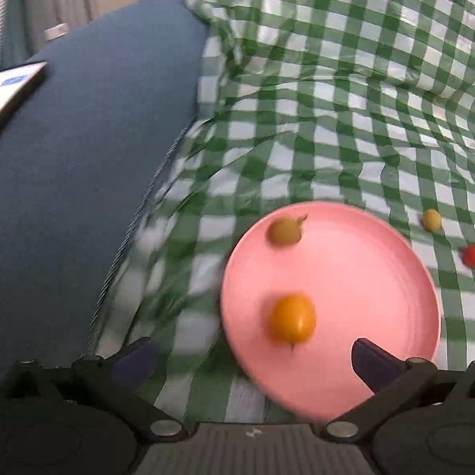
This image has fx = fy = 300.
- Looking at the picture, what's the actual width of the yellow-green fruit near column 283, row 230 in cm? Answer in JSON.
- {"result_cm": 3}
- The yellow-green fruit near column 283, row 230 — depth in cm? Answer in JSON.
- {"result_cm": 27}
- I need to know which is nearer the camera, the orange fruit near column 292, row 319 or the checked cloth. Answer in JSON.
- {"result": "orange fruit"}
- Depth estimate for the pink plate, please. (in cm) Answer in JSON.
- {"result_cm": 27}
